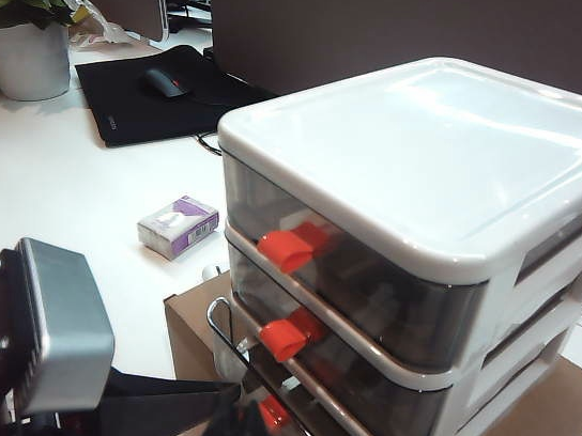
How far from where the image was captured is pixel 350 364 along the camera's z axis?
200mm

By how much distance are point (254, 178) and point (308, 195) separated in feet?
0.124

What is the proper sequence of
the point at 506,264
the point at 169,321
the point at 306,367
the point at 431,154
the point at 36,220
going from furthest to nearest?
the point at 36,220
the point at 169,321
the point at 306,367
the point at 431,154
the point at 506,264

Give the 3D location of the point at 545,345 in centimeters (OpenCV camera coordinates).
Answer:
(13.1, 6.6, 25.1)

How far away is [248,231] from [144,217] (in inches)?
13.24

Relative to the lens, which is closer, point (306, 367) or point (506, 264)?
point (506, 264)

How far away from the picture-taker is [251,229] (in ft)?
0.719

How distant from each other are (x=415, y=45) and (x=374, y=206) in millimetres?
527

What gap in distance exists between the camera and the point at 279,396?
9.39 inches

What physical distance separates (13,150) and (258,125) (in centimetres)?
64.3

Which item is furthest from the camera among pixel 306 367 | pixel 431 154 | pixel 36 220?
pixel 36 220

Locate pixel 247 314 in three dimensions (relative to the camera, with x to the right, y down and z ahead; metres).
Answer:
(-0.022, 0.050, 0.251)

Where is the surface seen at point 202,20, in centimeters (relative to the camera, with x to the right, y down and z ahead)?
(-23.5, -52.4, 131.2)

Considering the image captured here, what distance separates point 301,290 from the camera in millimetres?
199

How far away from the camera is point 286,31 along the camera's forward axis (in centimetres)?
78.6

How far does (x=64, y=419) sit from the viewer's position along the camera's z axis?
0.206 meters

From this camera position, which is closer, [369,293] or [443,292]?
[443,292]

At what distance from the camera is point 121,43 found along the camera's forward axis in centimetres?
115.7

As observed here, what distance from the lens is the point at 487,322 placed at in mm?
162

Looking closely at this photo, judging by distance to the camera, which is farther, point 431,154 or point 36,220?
point 36,220

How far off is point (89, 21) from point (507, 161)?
1181 mm

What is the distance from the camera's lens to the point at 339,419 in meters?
0.210

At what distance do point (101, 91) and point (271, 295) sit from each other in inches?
29.12
